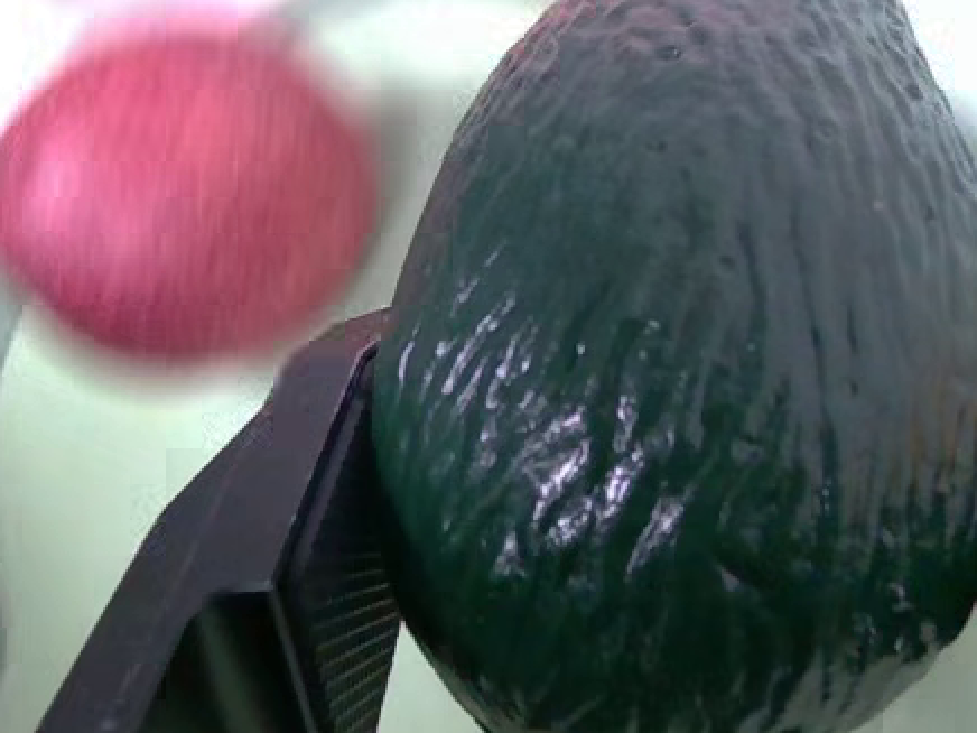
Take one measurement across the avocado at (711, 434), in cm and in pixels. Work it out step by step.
Physical size ≈ 6.4 cm
Endpoints: (523, 38), (851, 728)
Apparent size = √((851 - 523)² + (728 - 38)²) = 764 px
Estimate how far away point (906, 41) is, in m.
0.08
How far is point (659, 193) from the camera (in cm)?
6.3
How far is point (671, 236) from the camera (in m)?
0.06
